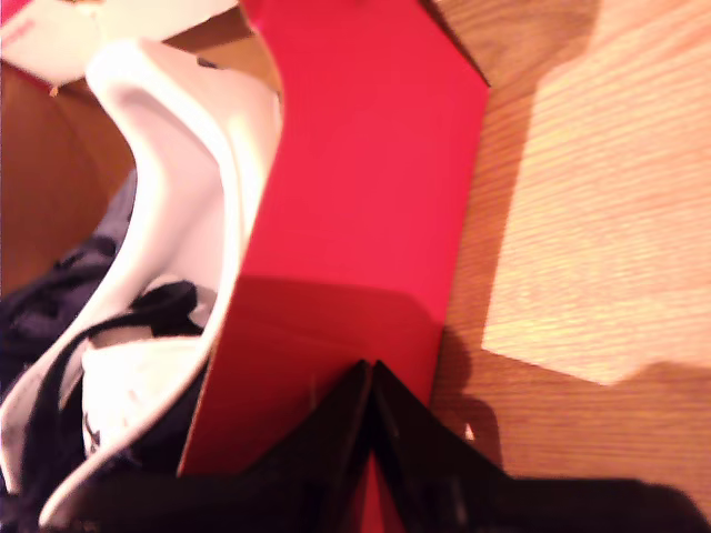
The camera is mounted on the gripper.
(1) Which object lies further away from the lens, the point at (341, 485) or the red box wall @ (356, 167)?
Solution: Looks like the red box wall @ (356, 167).
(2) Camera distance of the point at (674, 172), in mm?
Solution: Roughly 141 mm.
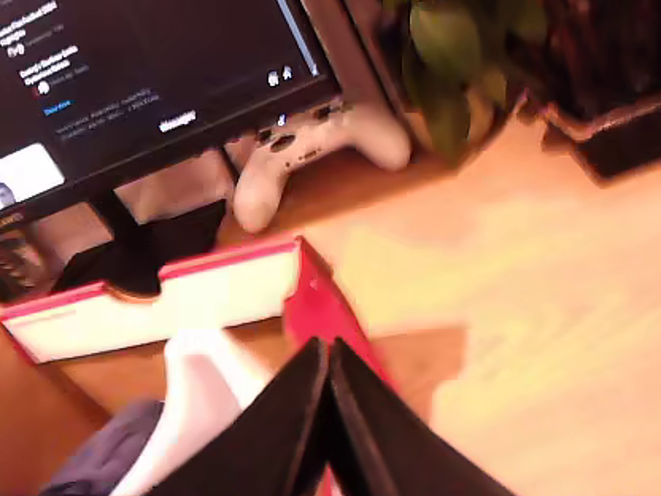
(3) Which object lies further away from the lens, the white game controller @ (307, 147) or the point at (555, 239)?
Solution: Looks like the white game controller @ (307, 147).
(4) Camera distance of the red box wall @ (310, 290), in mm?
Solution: Roughly 327 mm.
